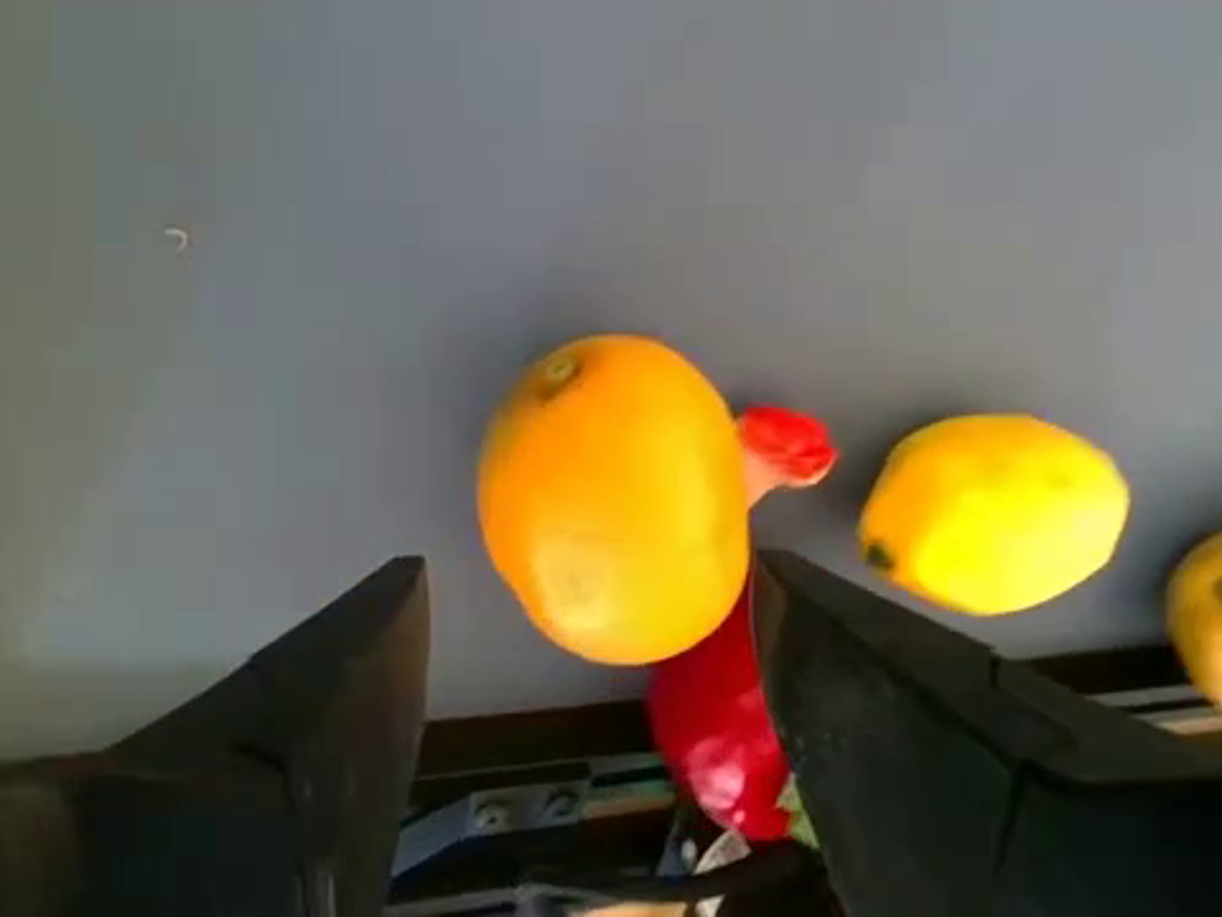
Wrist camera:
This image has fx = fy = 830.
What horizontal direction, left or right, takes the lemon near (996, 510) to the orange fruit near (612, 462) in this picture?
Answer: Left.
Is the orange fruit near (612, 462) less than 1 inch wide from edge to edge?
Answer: No.
